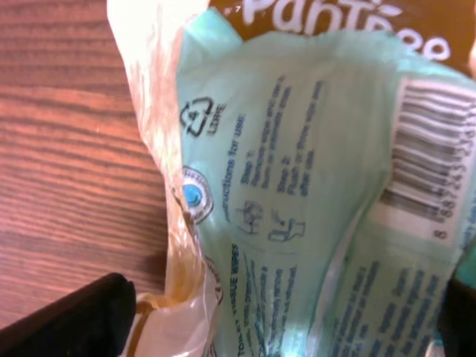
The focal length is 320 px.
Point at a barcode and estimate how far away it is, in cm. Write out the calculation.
Position in the image: (441, 110)
Edges: (413, 231), (447, 84)
Span in the image = √((447 − 413)² + (231 − 84)²) = 151 px
Physical span ≈ 4.1 cm
Depth = focal length × physical span ÷ span in the image = 320 × 4.1 ÷ 151 = 8.7 cm
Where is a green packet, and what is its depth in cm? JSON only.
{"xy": [355, 152], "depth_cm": 8.5}
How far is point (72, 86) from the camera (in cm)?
13.4
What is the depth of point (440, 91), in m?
0.086
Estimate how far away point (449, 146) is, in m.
0.083
